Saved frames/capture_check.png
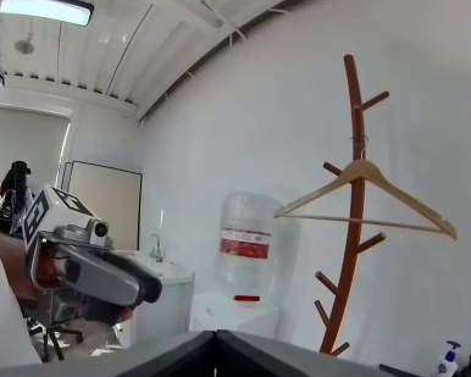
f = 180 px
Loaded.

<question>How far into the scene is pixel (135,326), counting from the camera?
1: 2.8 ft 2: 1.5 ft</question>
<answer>1: 2.8 ft</answer>
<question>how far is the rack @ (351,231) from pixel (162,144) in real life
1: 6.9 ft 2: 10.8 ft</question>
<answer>1: 6.9 ft</answer>
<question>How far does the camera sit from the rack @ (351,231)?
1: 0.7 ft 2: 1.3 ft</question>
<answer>2: 1.3 ft</answer>
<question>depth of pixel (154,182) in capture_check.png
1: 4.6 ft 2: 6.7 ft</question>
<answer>2: 6.7 ft</answer>
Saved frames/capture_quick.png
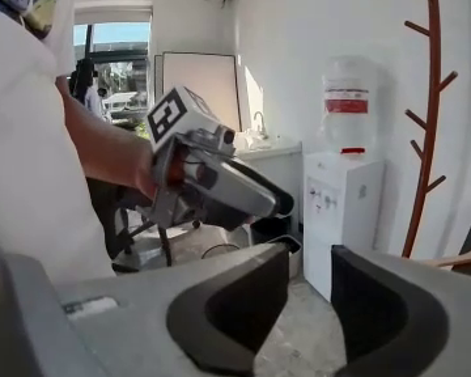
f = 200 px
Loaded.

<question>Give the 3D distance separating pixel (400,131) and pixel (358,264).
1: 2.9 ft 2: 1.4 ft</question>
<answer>1: 2.9 ft</answer>
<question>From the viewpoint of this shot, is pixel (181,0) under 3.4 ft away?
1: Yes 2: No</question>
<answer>2: No</answer>
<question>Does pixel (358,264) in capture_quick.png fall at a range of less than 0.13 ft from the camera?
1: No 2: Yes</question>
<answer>1: No</answer>
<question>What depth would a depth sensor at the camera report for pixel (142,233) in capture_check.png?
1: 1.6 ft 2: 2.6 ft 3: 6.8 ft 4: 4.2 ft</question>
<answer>3: 6.8 ft</answer>
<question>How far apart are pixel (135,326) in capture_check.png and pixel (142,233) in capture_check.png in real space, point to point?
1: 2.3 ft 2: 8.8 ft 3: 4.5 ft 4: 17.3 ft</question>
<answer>3: 4.5 ft</answer>
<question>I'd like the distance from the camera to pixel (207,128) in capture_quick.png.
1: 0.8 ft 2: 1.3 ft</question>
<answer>1: 0.8 ft</answer>
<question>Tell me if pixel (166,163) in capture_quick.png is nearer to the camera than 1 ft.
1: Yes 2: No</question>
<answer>1: Yes</answer>
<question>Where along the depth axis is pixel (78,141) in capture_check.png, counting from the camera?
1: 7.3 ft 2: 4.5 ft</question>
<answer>1: 7.3 ft</answer>
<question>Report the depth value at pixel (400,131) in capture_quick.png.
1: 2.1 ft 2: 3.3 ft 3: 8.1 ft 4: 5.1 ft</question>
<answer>1: 2.1 ft</answer>
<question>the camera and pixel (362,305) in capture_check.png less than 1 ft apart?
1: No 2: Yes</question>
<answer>1: No</answer>
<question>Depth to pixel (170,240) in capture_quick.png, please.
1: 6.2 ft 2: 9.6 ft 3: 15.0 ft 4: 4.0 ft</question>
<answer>1: 6.2 ft</answer>
